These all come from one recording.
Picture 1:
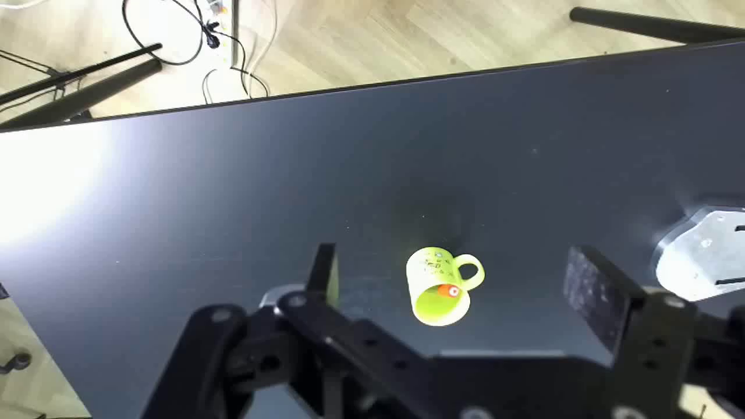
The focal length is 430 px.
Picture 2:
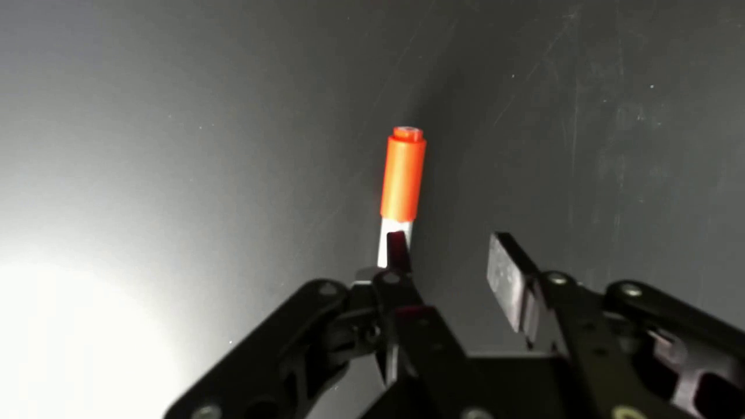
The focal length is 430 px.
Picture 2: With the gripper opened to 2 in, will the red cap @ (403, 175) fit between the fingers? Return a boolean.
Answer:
true
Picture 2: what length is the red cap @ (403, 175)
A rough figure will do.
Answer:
roughly 2 in
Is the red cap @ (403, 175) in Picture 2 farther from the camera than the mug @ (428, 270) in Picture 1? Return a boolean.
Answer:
false
